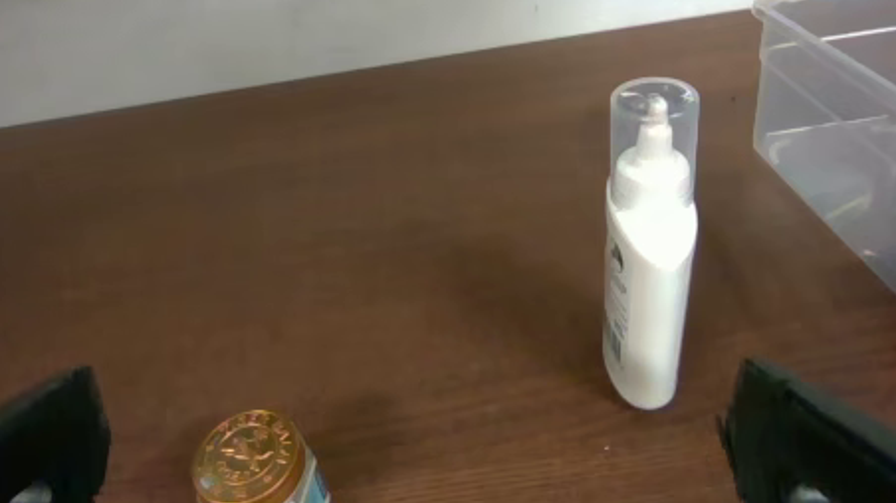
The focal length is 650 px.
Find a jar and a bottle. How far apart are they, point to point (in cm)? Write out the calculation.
Jar: pixel (254, 468), depth ≈ 22.0 cm
Bottle: pixel (651, 214), depth ≈ 22.5 cm
Gap in the image plane ≈ 16.3 cm
Depth gap = 22.5 − 22.0 = 0.5 cm
Total distance = √(gap in the image plane² + depth gap²) = √(16.3² + 0.5²) = 16.3 cm
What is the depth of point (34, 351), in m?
0.36
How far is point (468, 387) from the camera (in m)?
0.30
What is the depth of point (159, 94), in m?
0.63
